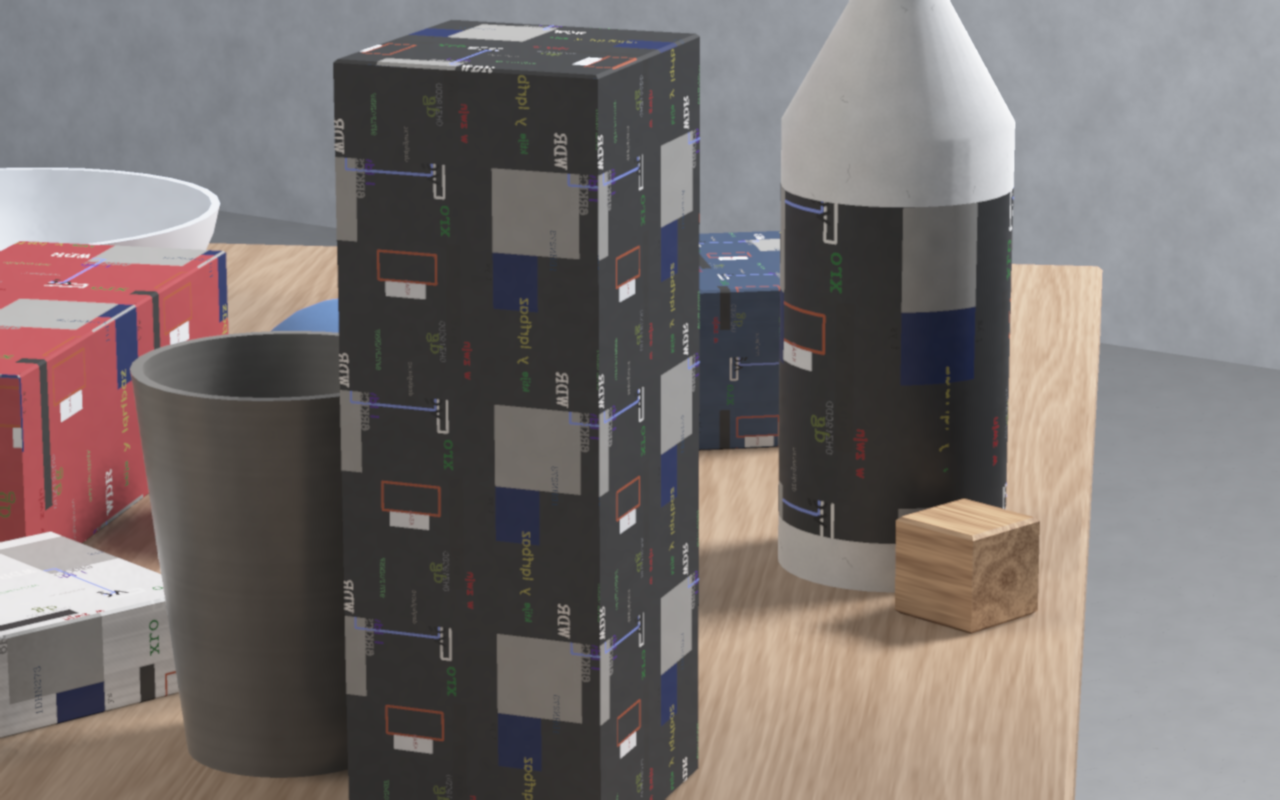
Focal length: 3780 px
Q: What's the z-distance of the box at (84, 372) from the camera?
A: 1.171 meters
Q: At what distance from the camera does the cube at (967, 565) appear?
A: 1.083 meters
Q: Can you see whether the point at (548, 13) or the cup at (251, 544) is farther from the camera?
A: the point at (548, 13)
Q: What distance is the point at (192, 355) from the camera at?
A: 0.996 meters
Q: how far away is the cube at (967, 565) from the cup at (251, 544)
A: 0.234 meters
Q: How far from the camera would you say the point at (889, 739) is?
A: 1.000 meters
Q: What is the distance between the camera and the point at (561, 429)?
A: 0.892 meters
